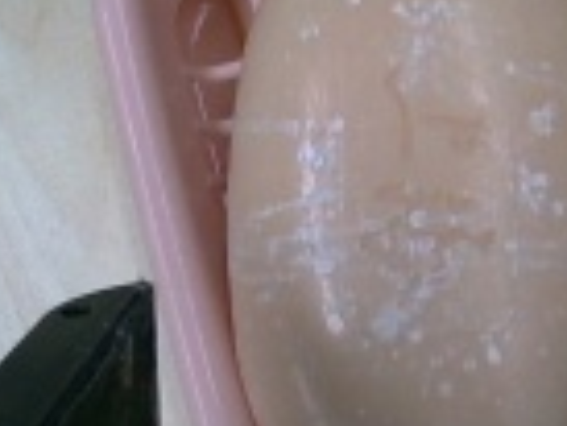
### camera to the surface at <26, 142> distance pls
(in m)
The depth is 0.179 m.

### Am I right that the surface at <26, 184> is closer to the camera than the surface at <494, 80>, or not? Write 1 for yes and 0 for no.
0

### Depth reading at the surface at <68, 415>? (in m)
Roughly 0.071 m.

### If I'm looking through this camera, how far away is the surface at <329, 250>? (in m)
Depth: 0.121 m.

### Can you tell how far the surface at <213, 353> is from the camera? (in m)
0.131 m or so.

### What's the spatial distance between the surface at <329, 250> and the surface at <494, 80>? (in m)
approx 0.032 m

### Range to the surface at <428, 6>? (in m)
About 0.126 m.

